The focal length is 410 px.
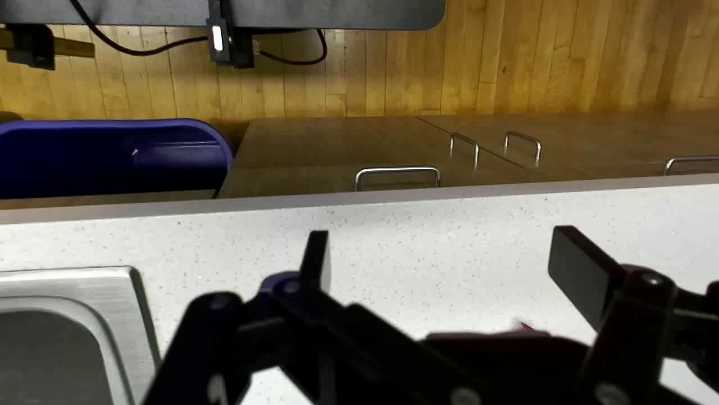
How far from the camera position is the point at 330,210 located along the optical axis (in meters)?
0.367

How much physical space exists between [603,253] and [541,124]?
1015 millimetres

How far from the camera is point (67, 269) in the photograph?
1.119 feet

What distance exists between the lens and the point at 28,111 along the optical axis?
1082mm

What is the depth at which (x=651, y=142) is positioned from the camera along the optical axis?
0.858m

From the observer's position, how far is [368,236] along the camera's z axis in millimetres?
383

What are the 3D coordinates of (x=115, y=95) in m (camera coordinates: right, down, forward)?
(-0.667, -0.276, 1.103)

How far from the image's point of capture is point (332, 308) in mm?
100

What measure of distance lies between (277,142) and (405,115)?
581mm

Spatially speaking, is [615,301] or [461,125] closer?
[615,301]

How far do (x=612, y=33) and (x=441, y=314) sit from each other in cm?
131.0

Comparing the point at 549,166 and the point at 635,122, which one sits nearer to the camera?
the point at 549,166

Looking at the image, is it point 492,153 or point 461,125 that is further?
point 461,125

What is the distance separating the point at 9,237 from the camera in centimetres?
32.4

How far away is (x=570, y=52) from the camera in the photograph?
130.8cm

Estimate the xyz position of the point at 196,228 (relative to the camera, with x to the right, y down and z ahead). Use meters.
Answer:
(-0.142, 0.026, 0.350)

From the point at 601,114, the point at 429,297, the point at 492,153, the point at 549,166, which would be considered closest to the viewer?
the point at 429,297

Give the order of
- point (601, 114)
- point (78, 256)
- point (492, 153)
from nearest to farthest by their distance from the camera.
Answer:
point (78, 256) → point (492, 153) → point (601, 114)

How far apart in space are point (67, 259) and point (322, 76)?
94.5 centimetres

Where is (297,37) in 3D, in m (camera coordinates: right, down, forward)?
(-0.184, -0.447, 1.147)

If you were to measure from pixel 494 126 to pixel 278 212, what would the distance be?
77.2 cm

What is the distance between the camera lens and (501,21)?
1.229 meters

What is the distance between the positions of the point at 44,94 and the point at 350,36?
2.701 ft
